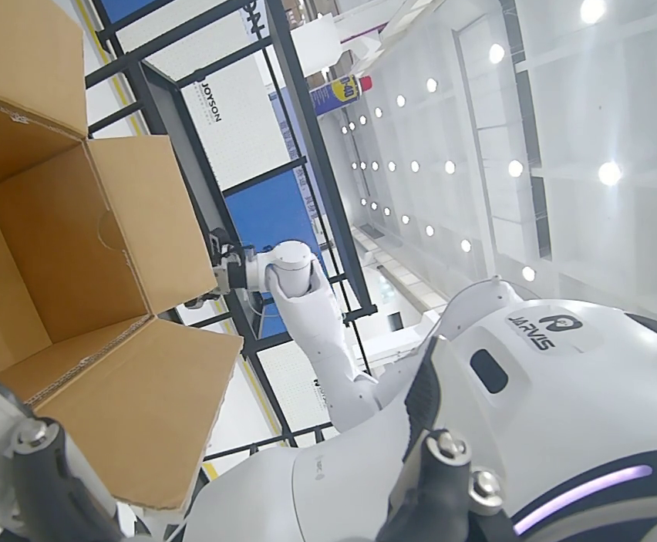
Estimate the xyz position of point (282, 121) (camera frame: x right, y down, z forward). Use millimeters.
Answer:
(-380, -1215, 3172)

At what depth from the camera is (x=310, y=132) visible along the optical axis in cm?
93.2

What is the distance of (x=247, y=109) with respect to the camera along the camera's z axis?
3.036m

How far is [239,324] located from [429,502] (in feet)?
3.324

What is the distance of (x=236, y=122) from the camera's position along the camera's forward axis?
9.995 feet

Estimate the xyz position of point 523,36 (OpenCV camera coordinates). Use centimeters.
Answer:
(212.8, -257.5, 474.5)

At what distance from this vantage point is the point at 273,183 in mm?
3194

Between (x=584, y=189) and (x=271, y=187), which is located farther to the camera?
(x=584, y=189)

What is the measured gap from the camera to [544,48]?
15.160 feet

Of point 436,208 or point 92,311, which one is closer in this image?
point 92,311

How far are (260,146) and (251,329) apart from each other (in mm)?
2426

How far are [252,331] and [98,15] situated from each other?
3.030 metres

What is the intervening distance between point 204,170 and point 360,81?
533 millimetres

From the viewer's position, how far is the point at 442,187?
6390 mm

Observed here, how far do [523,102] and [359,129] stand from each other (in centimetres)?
248.1

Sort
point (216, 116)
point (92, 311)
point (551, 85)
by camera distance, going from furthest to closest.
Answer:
point (551, 85) > point (216, 116) > point (92, 311)

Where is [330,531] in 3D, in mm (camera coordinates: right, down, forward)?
(7, 289, 380)

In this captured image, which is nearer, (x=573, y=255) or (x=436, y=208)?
(x=573, y=255)

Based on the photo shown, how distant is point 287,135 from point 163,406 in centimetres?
319.8

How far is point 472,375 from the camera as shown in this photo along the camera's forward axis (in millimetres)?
418

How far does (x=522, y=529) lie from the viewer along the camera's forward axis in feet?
1.027

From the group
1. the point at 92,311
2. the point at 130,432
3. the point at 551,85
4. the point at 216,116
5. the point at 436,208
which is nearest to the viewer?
the point at 130,432

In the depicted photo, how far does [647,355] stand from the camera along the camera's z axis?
34.1cm
